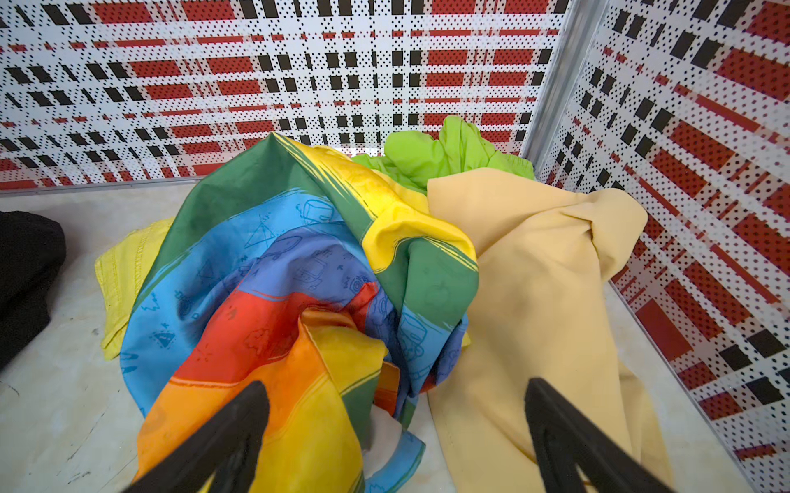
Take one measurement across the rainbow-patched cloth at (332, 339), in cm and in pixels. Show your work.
Real size ≈ 23.5 cm
Edge pixels: (142, 287), (449, 371)
Size in the image = √((449 - 142)² + (371 - 287)²) = 318 px
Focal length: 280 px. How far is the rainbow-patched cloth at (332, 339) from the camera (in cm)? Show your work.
Distance from the camera = focal length × real size / size in the image = 280 × 23.5 / 318 = 20.7 cm
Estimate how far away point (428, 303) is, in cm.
20.9
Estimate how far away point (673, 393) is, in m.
0.288
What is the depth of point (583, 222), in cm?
26.9
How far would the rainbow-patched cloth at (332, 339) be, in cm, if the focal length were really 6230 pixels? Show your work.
Distance from the camera = focal length × real size / size in the image = 6230 × 23.5 / 318 = 460.4 cm
